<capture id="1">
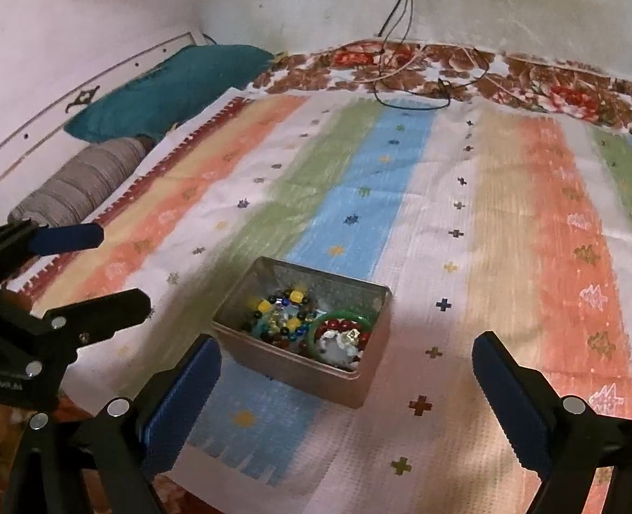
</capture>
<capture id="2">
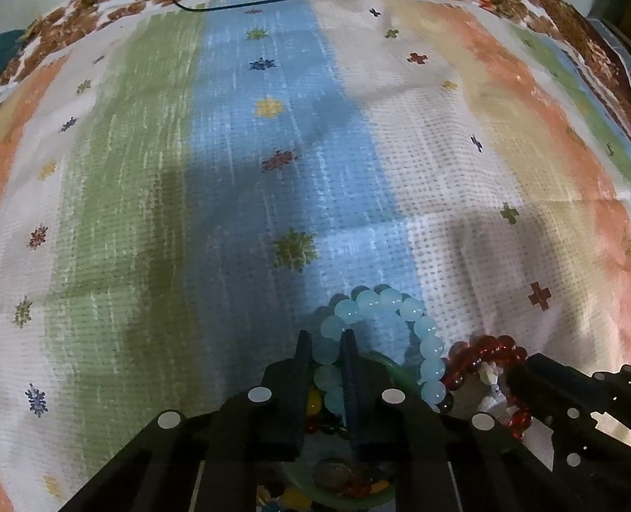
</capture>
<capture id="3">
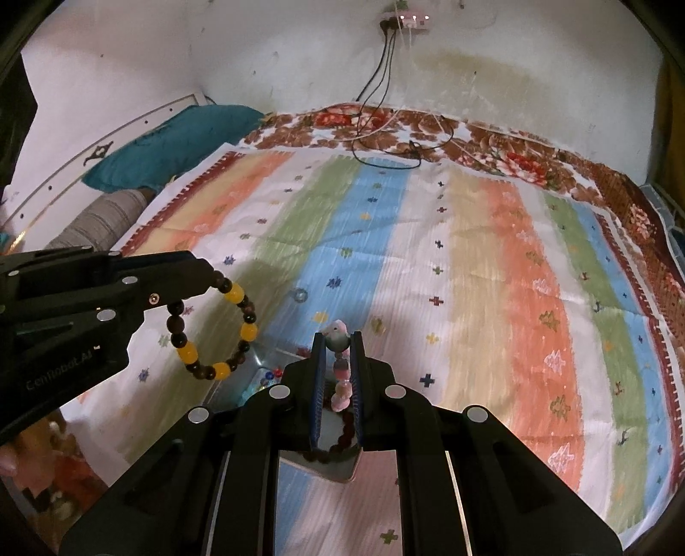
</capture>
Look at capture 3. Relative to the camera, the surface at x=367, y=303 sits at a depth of 33.7 centimetres.
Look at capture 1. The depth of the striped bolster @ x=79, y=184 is 60.7 centimetres.
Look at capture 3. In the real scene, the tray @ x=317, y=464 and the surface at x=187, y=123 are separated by 104.3 centimetres, point to point.
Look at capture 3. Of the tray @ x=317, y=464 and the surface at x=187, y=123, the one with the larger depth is the surface at x=187, y=123.
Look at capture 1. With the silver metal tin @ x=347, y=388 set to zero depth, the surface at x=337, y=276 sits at 5.7 centimetres.
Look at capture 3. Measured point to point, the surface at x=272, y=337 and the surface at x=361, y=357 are 23.3 centimetres apart.
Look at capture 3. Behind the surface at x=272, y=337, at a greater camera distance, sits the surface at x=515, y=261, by 6.7 centimetres.
